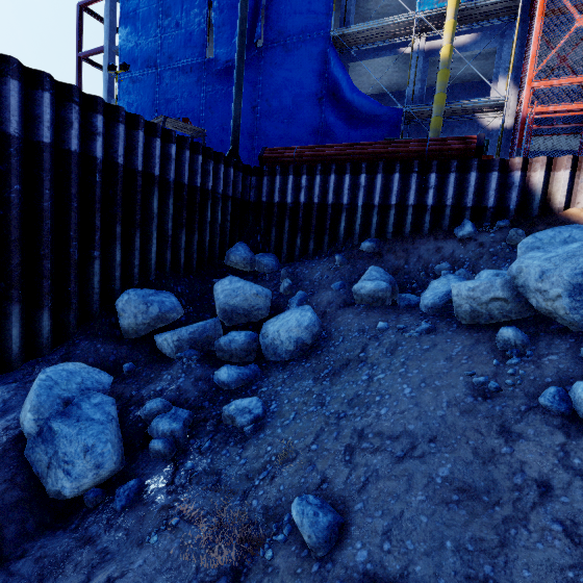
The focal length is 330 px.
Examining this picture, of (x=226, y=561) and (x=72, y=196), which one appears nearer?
(x=226, y=561)

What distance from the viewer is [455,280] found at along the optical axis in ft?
22.2

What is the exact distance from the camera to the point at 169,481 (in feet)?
14.9

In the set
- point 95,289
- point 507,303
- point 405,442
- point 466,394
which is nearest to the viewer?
point 405,442

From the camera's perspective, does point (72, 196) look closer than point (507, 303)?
No

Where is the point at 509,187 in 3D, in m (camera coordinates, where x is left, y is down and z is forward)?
(-5.63, -2.68, 8.48)

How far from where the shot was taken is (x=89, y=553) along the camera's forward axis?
12.7ft

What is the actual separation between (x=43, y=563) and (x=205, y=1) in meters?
25.7

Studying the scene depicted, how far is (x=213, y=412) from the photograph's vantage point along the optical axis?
5.51m

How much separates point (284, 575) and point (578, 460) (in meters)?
2.67

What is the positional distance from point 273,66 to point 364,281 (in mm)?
15918

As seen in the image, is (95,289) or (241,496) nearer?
(241,496)

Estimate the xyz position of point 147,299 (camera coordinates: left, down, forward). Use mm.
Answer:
(3165, 164, 7367)

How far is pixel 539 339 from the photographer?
4292 mm

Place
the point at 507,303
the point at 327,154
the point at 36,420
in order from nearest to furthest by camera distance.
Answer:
the point at 36,420
the point at 507,303
the point at 327,154

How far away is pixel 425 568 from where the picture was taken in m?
2.41

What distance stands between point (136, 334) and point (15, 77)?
507 centimetres

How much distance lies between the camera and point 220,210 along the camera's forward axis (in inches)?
421

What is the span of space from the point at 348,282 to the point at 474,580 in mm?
7100

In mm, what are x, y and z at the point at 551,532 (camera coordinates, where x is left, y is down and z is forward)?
(-1877, 1738, 2417)

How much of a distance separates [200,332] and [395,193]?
22.3ft

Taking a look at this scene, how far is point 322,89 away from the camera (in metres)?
16.7

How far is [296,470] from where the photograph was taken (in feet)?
12.9
